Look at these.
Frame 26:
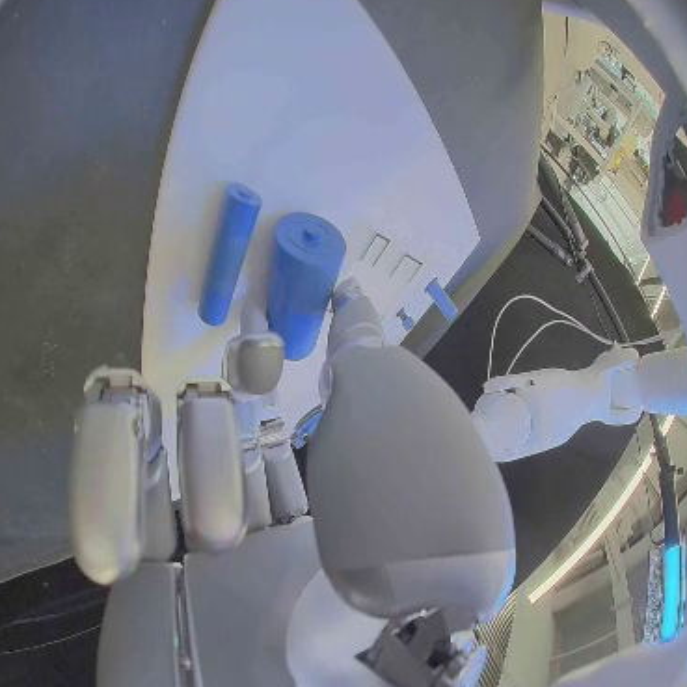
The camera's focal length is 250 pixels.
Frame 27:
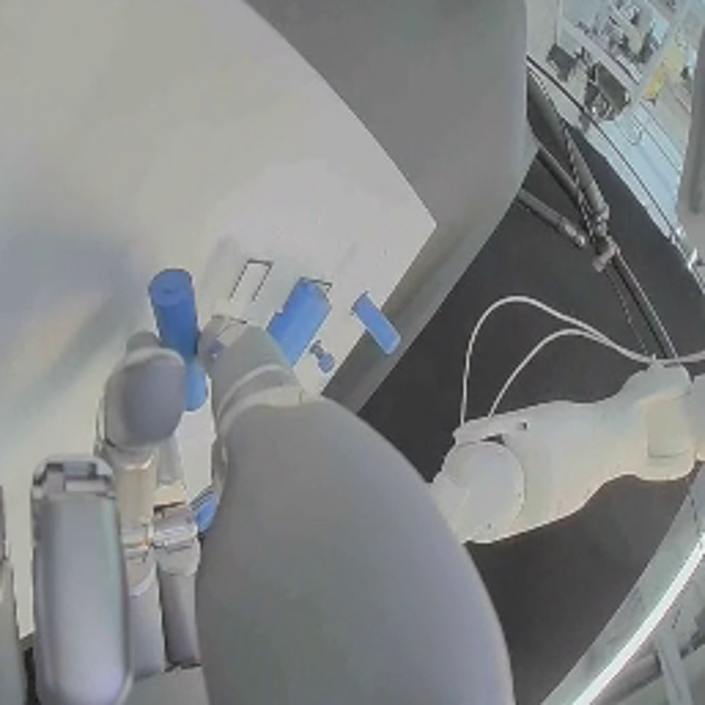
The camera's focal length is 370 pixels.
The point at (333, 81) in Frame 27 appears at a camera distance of six inches.
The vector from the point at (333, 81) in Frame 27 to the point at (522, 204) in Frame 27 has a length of twenty-eight inches.
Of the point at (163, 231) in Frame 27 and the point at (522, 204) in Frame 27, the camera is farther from the point at (522, 204) in Frame 27.
